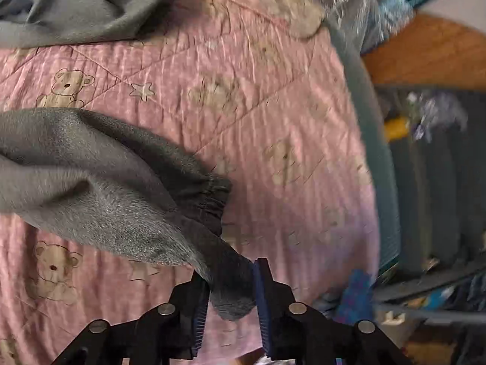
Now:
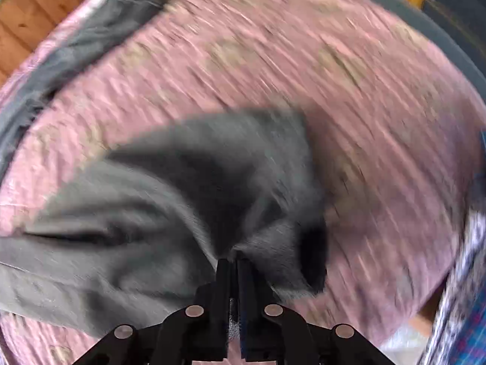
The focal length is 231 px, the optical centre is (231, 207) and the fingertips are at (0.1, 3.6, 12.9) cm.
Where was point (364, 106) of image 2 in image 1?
[276, 203]
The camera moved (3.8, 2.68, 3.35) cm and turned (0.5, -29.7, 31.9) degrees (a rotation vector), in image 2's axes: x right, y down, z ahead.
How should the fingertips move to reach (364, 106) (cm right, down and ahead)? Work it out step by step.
Same point in image 1: (276, 203)
Lens distortion: too large to triangulate
Depth by eye ~ 16.4 cm
Right of the camera ~ 11.7 cm
Down from the camera ~ -8.8 cm
From the fingertips = (right, down, depth) - fingertips = (11.7, -8.8, 16.4) - (0.1, 3.6, 12.9) = (11.6, -12.4, 3.5) cm
Is that point where the fingertips would close? no
